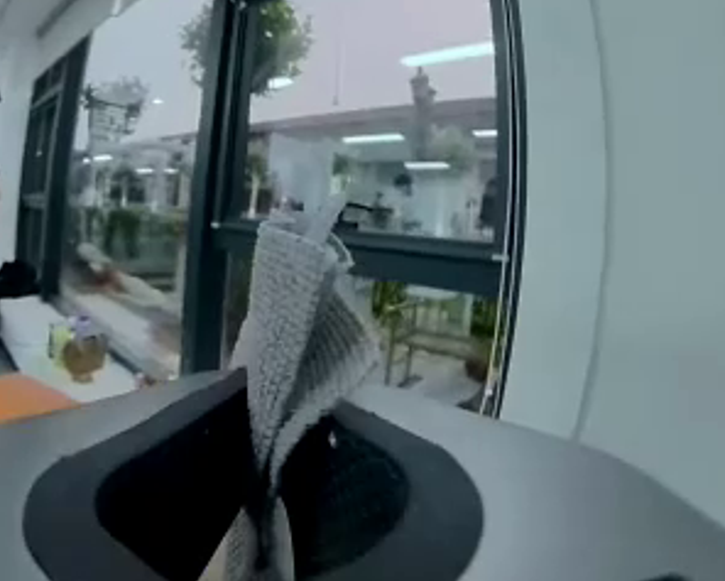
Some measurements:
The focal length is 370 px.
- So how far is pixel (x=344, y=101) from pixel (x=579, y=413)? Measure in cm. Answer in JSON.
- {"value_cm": 79.4}
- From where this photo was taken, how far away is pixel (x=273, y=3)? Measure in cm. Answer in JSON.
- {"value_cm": 88.9}
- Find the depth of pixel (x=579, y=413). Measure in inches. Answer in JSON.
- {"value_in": 16.9}
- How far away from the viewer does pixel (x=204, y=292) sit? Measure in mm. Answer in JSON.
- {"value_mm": 1097}
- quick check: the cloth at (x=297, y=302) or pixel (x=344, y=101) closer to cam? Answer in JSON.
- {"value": "cloth at (x=297, y=302)"}
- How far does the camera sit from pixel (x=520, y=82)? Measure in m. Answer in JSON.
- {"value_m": 0.605}
